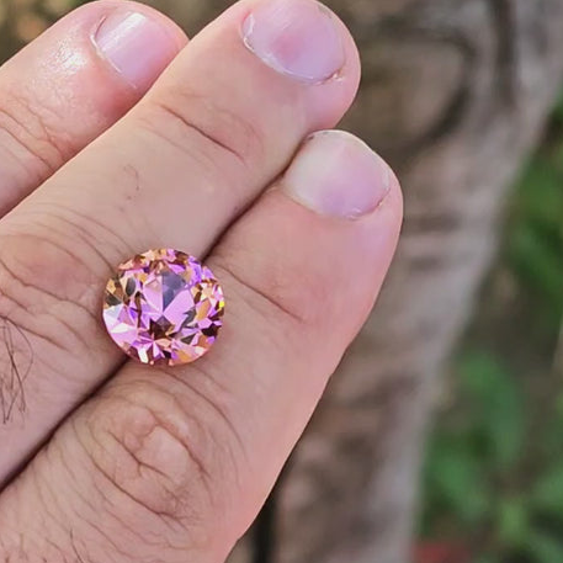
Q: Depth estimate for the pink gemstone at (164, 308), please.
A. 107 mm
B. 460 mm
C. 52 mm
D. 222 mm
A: D
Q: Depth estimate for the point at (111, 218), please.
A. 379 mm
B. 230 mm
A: B
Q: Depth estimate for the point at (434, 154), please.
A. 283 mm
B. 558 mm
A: A
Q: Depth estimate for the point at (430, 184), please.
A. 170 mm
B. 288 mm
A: B
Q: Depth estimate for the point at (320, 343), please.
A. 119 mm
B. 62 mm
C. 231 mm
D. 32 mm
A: C
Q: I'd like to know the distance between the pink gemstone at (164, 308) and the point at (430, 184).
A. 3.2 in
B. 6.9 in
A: A
